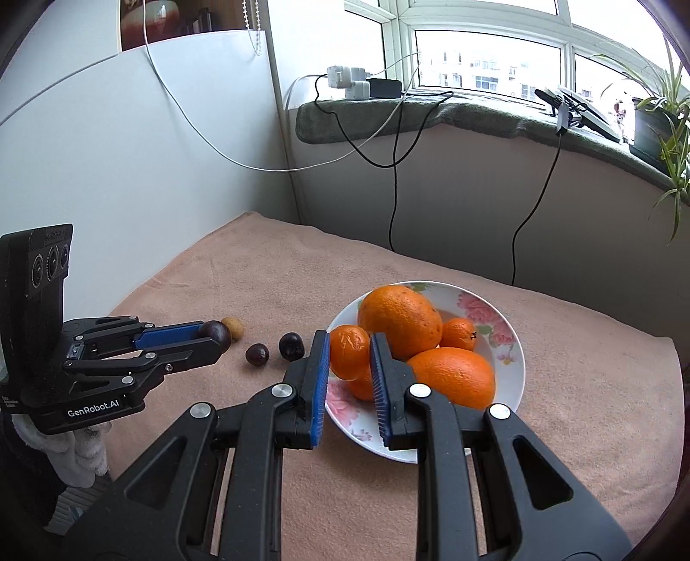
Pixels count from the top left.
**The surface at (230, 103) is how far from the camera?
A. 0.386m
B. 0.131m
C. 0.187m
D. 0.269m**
A

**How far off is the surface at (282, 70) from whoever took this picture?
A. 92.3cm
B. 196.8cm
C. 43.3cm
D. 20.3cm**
C

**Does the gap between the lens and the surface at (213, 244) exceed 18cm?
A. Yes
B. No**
A

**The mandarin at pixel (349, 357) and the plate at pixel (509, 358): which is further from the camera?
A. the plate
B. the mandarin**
A

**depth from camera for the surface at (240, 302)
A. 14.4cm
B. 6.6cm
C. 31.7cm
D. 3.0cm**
C

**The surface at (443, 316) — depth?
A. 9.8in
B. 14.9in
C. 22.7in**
A

